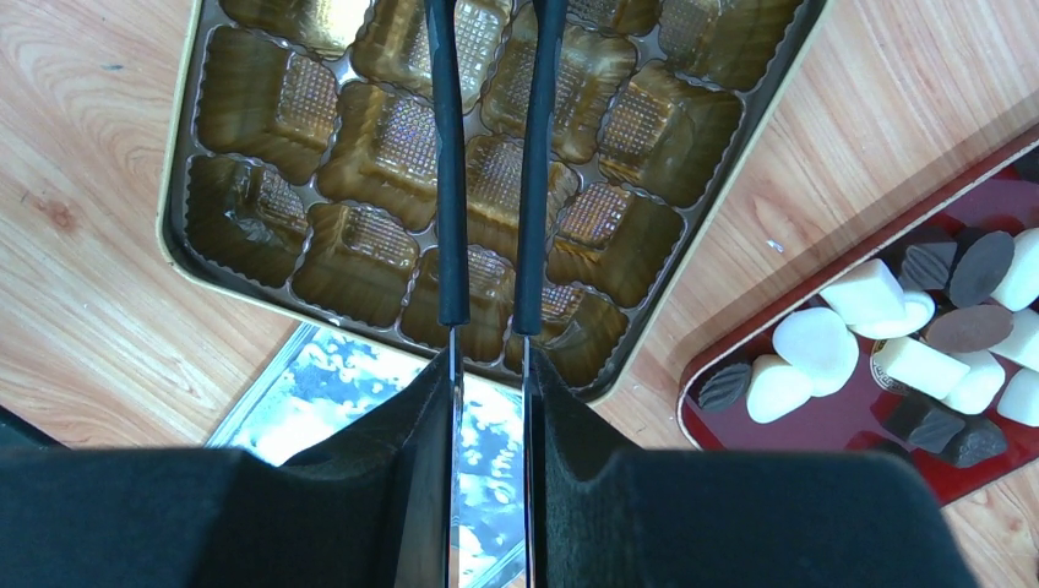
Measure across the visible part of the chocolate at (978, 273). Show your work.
True size: about 3.5 cm
Opposite edges: (972, 305), (987, 232)
Size in the image = sqrt((987 - 972)^2 + (305 - 232)^2) = 75 px
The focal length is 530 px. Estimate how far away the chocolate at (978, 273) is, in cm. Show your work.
Distance from the camera = focal length * true size / size in the image = 530 * 3.5 / 75 = 24.7 cm
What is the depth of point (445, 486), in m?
0.107
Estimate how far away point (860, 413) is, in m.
0.286
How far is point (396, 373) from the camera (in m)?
0.269
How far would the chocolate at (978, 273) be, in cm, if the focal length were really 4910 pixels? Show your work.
Distance from the camera = focal length * true size / size in the image = 4910 * 3.5 / 75 = 229.1 cm
